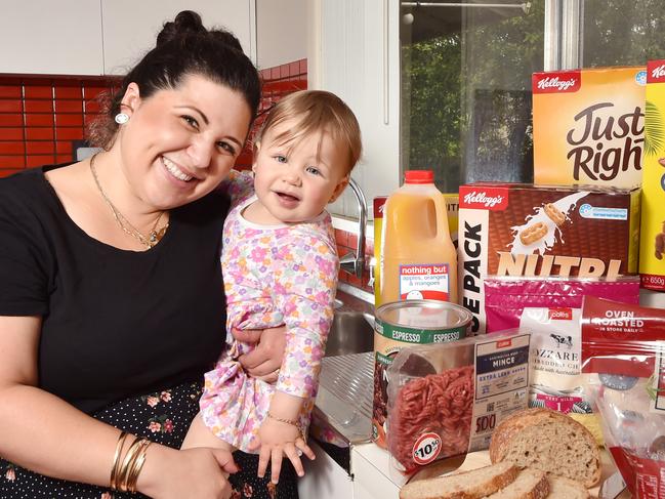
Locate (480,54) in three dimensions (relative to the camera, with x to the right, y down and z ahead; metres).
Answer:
(0.41, -0.54, 1.91)

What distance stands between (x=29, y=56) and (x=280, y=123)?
2.16 m

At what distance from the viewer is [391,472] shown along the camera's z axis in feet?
3.05

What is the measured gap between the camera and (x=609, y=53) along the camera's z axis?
1.44 metres

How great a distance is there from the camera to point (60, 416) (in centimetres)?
93

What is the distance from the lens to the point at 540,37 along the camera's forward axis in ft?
5.28

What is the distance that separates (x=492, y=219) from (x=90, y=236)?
62 centimetres

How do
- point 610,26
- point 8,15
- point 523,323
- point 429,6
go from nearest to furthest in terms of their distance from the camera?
point 523,323, point 610,26, point 429,6, point 8,15

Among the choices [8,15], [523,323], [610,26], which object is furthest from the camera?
[8,15]

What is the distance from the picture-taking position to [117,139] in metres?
1.15

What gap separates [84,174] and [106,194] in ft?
0.16

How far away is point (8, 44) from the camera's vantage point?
2.81 meters

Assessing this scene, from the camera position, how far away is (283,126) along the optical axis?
3.69ft

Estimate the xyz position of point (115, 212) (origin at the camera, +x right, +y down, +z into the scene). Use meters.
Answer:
(-0.35, -0.06, 1.10)

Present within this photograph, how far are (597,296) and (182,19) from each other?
82 centimetres

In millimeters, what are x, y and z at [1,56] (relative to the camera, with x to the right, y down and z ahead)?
(-1358, -790, 2812)

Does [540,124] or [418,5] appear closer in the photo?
[540,124]

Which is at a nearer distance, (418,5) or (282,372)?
(282,372)

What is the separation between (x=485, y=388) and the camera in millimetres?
941

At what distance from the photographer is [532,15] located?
164 cm

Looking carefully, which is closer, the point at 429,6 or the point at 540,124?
the point at 540,124

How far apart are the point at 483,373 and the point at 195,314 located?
0.47 m

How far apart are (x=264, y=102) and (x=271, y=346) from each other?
213cm
